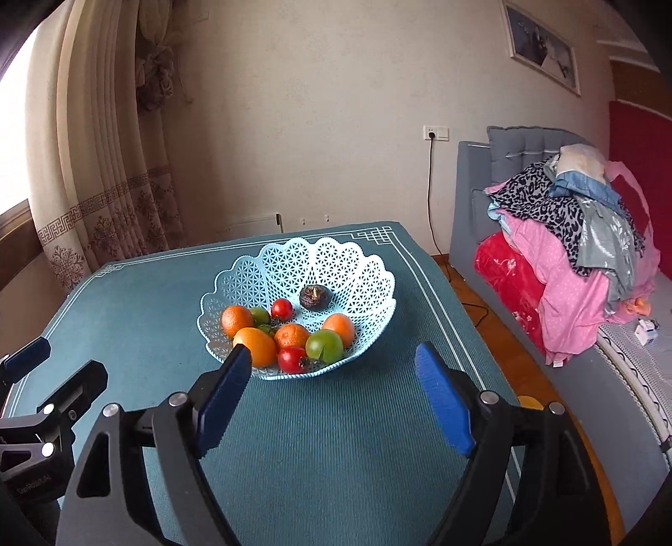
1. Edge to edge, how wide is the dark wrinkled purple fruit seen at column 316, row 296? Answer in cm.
3.8 cm.
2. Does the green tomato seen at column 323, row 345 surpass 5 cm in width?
No.
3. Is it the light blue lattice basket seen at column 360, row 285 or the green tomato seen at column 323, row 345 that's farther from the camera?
The light blue lattice basket.
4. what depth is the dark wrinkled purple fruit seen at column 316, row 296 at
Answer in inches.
12.1 in.
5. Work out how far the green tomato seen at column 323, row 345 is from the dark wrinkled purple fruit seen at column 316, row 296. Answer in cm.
9.6 cm.
